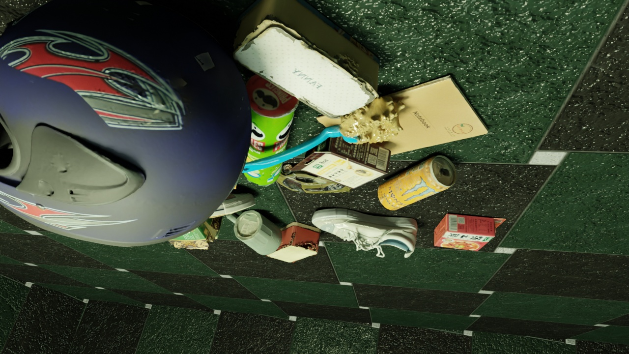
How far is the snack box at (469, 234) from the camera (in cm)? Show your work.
Edge pixels: (434, 230), (495, 235)
Physical span across the line of sight: about 13.6 cm
Span in pixels = sqrt((495 - 434)^2 + (235 - 230)^2) = 61 px
Focal length: about 450 px
Depth = focal length * physical span / span in pixels = 450 * 13.6 / 61 = 100.3 cm
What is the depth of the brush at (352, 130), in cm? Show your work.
Edge pixels: (245, 173), (393, 100)
Physical span across the line of sight: about 22.8 cm
Span in pixels = sqrt((393 - 245)^2 + (173 - 100)^2) = 165 px
Depth = focal length * physical span / span in pixels = 450 * 22.8 / 165 = 62.2 cm
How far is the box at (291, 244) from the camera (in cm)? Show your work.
Edge pixels: (268, 254), (316, 254)
Physical span across the line of sight: about 12.7 cm
Span in pixels = 316 - 268 = 48 px
Depth = focal length * physical span / span in pixels = 450 * 12.7 / 48 = 119.1 cm
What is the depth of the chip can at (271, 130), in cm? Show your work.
Edge pixels: (267, 80), (265, 186)
Physical span across the line of sight: about 15.9 cm
Span in pixels = sqrt((267 - 265)^2 + (186 - 80)^2) = 106 px
Depth = focal length * physical span / span in pixels = 450 * 15.9 / 106 = 67.5 cm
